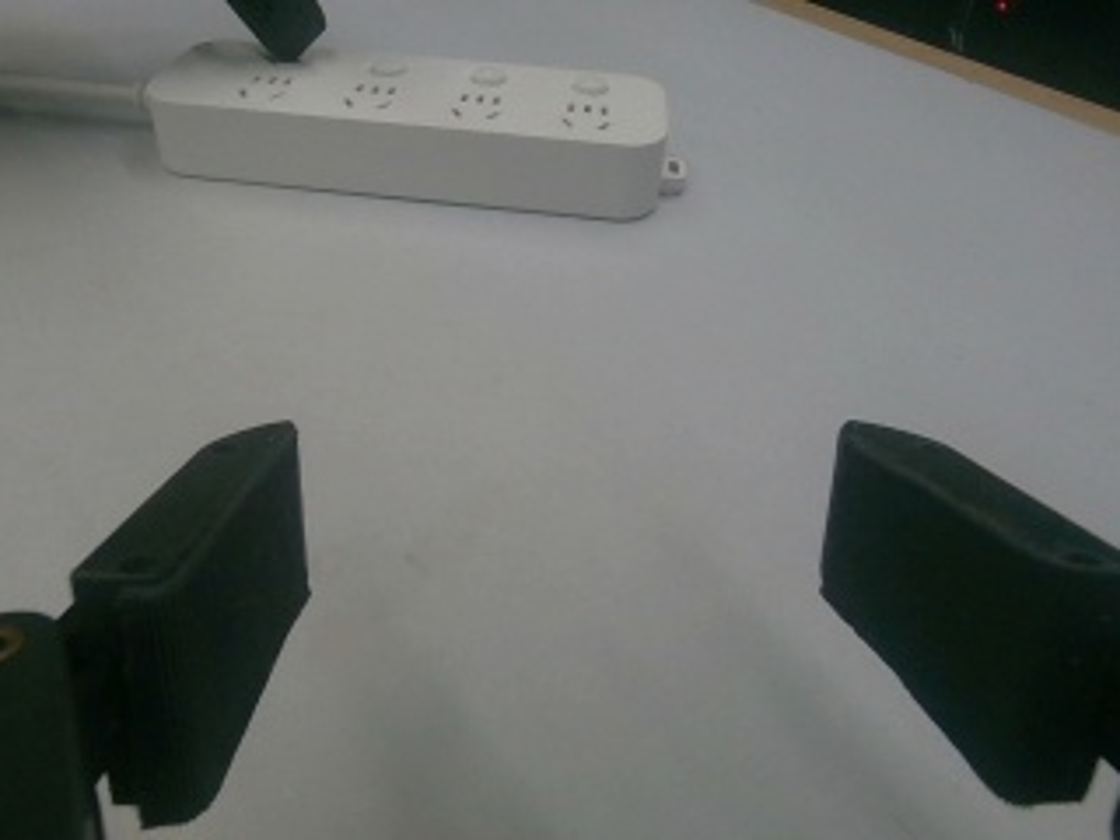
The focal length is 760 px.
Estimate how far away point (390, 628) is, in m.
0.168
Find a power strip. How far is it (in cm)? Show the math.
Pixel: (418, 113)
Edges: (147, 102), (666, 151)
Size in pixels = √((666 − 147)² + (151 − 102)²) = 521 px
Physical size ≈ 19.7 cm
Depth = focal length × physical size ÷ size in pixels = 760 × 19.7 ÷ 521 = 28.7 cm
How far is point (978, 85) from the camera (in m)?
0.427
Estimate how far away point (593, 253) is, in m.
0.280
